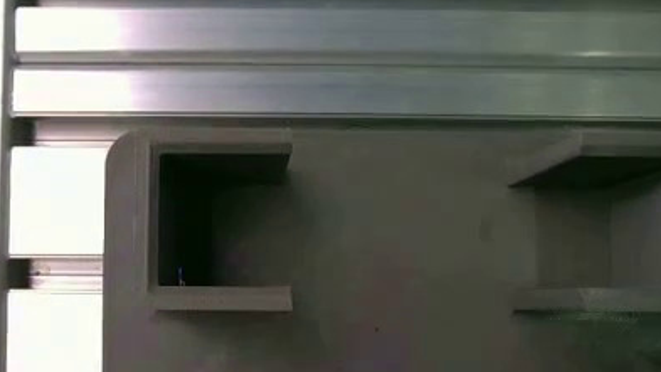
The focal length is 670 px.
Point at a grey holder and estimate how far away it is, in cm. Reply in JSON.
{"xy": [633, 206], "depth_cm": 16.5}
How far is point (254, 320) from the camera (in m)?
0.178
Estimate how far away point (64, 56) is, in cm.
19.1
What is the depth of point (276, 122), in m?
0.188
